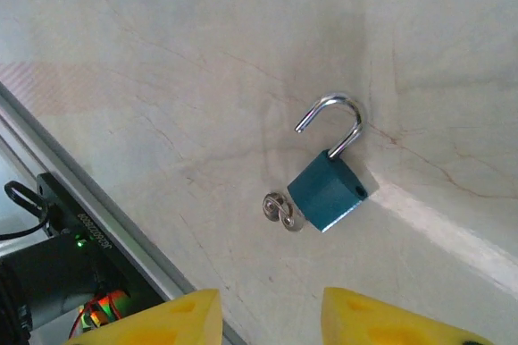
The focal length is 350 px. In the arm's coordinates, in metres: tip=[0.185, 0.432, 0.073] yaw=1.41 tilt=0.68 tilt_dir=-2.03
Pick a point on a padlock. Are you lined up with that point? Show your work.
Padlock: at (327, 190)
Spot straight below the gripper: (365, 227)
Offset right in the picture ≈ -0.012 m
Offset up in the picture ≈ 0.016 m
Picture right, in the arm's axes = (cos(yaw), sin(yaw)) = (cos(1.41), sin(1.41)) = (0.160, 0.987)
Picture up, in the arm's axes = (-sin(yaw), cos(yaw)) = (-0.987, 0.160)
Move = offset right × picture right + offset up × picture up = -0.012 × (0.160, 0.987) + 0.016 × (-0.987, 0.160) = (-0.018, -0.009) m
Target = tip + move = (0.185, 0.432) + (-0.018, -0.009) = (0.167, 0.423) m
Length of the move = √((-0.018)² + (-0.009)²) = 0.02012 m
Lined up (within 0.02 m)? 0.02012 ≥ 0.02, so no
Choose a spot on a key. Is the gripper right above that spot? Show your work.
Key: at (282, 210)
Spot straight below the gripper: (365, 227)
Offset right in the picture ≈ -0.039 m
Offset up in the picture ≈ -0.001 m
Picture right, in the arm's axes = (cos(yaw), sin(yaw)) = (cos(1.41), sin(1.41)) = (0.160, 0.987)
Picture up, in the arm's axes = (-sin(yaw), cos(yaw)) = (-0.987, 0.160)
Move = offset right × picture right + offset up × picture up = -0.039 × (0.160, 0.987) + (-0.001) × (-0.987, 0.160) = (-0.005, -0.039) m
Target = tip + move = (0.185, 0.432) + (-0.005, -0.039) = (0.180, 0.393) m
Length of the move = √((-0.005)² + (-0.039)²) = 0.039 m
Lined up (within 0.02 m)? 0.039 ≥ 0.02, so no
